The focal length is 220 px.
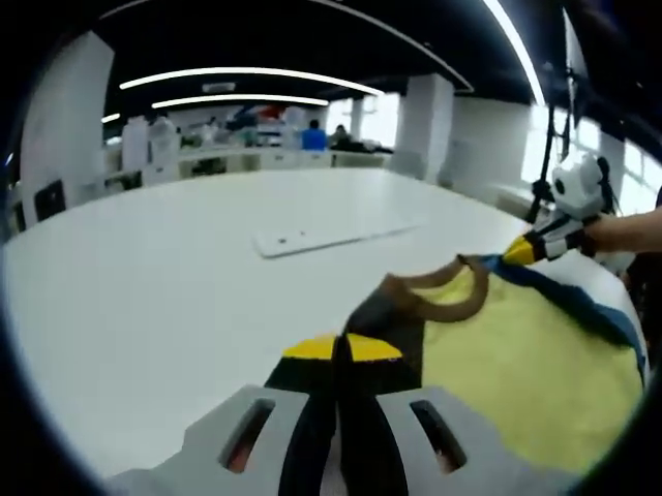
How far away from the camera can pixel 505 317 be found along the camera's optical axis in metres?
0.150

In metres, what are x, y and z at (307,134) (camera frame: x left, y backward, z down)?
(0.363, -2.251, -1.209)

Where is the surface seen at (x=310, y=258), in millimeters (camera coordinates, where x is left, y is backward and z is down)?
(31, -233, 18)

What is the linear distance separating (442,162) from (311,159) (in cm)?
291.8

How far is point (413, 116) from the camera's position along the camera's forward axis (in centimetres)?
361.2

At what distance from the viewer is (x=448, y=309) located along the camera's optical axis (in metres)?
0.160

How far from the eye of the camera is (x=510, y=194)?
1.383m

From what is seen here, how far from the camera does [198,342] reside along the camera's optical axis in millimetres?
115

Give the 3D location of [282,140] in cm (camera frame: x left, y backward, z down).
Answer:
(73.2, -254.3, -131.2)

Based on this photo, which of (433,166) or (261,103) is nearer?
(433,166)

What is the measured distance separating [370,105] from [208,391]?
6014mm

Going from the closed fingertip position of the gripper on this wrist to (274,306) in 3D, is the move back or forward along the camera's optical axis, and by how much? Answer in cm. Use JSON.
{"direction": "forward", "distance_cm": 3.8}

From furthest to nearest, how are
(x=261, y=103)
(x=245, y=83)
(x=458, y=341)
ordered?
(x=261, y=103)
(x=245, y=83)
(x=458, y=341)

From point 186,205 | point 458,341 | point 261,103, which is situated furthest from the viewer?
point 261,103

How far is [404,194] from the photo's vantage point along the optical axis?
573 millimetres

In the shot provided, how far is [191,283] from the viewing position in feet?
0.552

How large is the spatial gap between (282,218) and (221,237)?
101mm

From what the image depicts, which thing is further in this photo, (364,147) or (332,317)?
(364,147)

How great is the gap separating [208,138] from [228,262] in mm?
5474

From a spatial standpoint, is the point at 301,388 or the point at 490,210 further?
the point at 490,210

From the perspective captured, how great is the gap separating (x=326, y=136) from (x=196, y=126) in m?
4.603

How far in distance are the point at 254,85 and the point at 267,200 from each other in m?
6.238

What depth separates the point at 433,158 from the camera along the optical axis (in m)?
3.629

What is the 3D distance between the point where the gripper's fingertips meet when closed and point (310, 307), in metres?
0.046

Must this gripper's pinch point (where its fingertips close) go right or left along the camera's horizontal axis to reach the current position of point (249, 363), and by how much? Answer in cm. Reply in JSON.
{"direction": "left", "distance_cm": 5.3}

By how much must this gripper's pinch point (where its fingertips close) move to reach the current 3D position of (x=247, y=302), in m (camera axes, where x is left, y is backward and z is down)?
(0.071, -0.037, -0.002)

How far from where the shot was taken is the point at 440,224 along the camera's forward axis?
37.8 cm
